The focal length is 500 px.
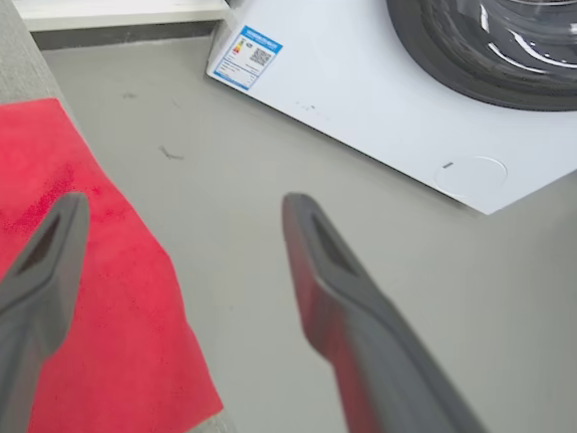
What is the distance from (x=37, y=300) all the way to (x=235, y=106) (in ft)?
2.40

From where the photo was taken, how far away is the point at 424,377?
0.245 feet

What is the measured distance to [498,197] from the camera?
90.9 cm

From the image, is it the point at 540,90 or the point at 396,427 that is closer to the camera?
the point at 396,427

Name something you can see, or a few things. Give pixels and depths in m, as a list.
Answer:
- grey floor [240,156]: 0.721 m

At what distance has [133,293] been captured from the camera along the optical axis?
0.16 m

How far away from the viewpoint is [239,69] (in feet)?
2.51

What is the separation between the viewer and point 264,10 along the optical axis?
68.2 cm

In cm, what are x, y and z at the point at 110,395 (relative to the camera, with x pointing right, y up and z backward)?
(-5.2, -5.3, -14.2)

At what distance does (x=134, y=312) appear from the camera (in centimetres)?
15.7

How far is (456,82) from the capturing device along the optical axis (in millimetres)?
707

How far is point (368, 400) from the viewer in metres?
0.07

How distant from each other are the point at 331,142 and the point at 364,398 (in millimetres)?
802

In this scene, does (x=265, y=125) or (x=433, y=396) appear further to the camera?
(x=265, y=125)

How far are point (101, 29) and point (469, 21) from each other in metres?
0.49

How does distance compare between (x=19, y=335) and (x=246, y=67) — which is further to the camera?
(x=246, y=67)

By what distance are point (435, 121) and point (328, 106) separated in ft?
0.53

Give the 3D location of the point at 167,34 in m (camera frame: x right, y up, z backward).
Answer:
(-0.196, 0.300, -0.772)
